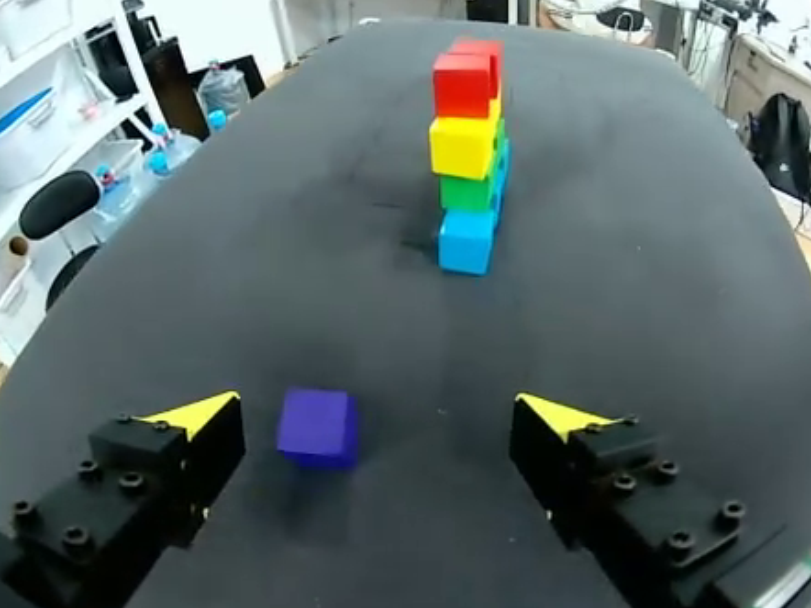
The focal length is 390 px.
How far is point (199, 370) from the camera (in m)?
0.216
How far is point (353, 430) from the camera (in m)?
0.172
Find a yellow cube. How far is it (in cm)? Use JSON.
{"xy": [461, 140], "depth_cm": 19.8}
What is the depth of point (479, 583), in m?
0.121
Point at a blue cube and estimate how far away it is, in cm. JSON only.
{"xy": [465, 232], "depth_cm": 22.5}
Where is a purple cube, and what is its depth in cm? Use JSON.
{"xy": [318, 419], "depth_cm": 15.9}
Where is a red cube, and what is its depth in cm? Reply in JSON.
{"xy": [465, 89], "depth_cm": 19.4}
